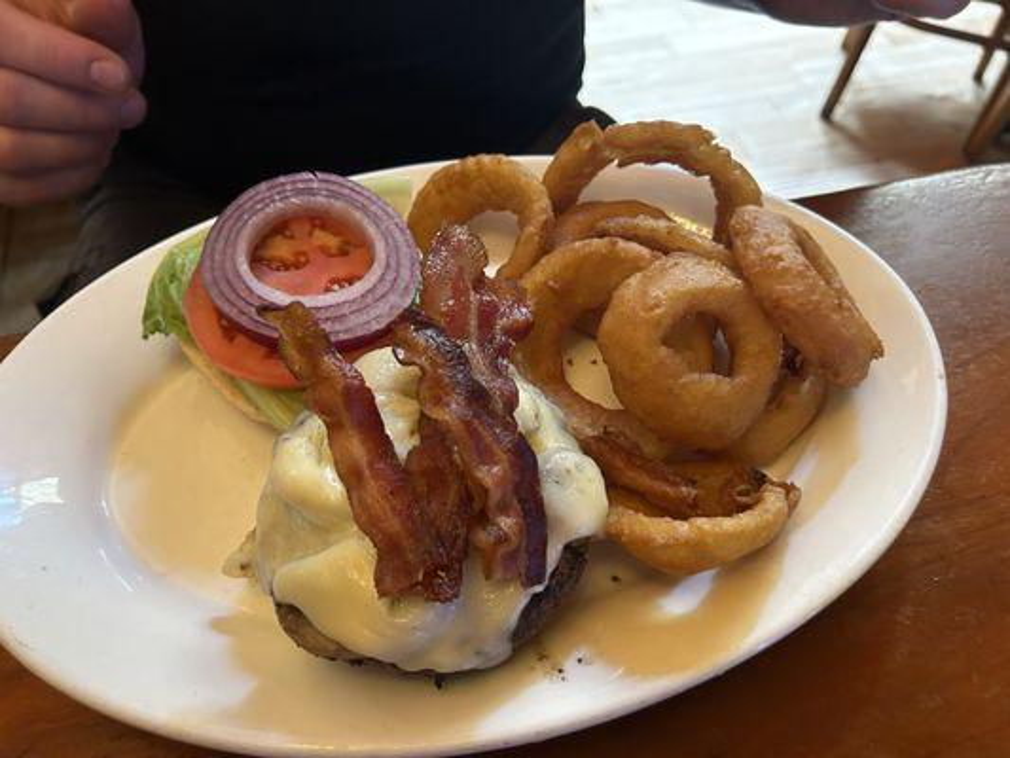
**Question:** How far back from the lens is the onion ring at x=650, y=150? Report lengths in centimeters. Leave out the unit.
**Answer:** 66.7

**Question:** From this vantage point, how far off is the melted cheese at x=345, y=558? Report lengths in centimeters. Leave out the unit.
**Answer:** 51.1

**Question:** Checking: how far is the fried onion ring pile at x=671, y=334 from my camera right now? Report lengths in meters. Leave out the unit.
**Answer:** 0.614

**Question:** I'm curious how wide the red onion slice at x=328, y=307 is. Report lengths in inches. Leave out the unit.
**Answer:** 3.5

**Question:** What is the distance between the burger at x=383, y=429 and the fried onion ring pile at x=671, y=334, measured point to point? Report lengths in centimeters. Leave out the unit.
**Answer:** 14.4

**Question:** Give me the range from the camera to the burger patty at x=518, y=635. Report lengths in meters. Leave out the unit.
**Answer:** 0.521

